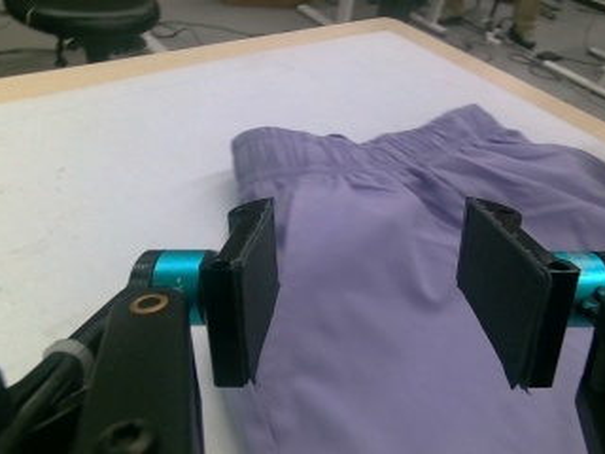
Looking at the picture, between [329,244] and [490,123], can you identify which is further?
[490,123]

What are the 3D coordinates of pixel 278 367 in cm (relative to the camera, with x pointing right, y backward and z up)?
(-1.0, -18.7, -6.4)

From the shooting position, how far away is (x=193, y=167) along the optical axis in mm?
281

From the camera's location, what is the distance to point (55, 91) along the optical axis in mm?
323

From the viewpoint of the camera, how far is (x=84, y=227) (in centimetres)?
23.2

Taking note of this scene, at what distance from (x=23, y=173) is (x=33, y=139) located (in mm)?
36

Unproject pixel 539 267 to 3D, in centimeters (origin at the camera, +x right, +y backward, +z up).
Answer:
(4.3, -7.1, -0.7)

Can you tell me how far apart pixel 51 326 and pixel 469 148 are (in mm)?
307

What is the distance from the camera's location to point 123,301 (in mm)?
72

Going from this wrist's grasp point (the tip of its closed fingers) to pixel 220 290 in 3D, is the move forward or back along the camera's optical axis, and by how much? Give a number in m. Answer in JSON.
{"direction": "back", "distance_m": 0.036}

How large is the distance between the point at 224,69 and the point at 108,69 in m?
0.097

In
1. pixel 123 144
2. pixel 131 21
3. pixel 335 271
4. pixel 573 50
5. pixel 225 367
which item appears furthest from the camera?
pixel 573 50

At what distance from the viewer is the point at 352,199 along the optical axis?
0.836 ft

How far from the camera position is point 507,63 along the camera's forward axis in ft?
7.530

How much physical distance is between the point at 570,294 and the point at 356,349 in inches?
5.48

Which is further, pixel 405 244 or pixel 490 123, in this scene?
pixel 490 123

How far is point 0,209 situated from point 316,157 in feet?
0.596

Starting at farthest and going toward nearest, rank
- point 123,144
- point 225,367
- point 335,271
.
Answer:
point 123,144, point 335,271, point 225,367

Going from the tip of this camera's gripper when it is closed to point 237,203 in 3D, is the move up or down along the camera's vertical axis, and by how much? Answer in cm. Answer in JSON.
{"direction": "up", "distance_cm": 2.2}

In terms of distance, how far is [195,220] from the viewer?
0.807 ft

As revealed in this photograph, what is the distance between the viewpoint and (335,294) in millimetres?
219

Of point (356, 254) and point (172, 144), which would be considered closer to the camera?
point (356, 254)

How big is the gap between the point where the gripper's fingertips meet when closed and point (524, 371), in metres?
0.049

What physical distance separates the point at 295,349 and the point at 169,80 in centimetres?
27.0

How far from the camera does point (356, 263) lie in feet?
0.750

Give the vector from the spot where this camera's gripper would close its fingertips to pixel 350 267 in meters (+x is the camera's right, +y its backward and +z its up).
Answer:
(0.009, -0.114, -0.015)

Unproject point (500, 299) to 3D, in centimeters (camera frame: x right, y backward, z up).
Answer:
(4.2, -8.4, -1.6)
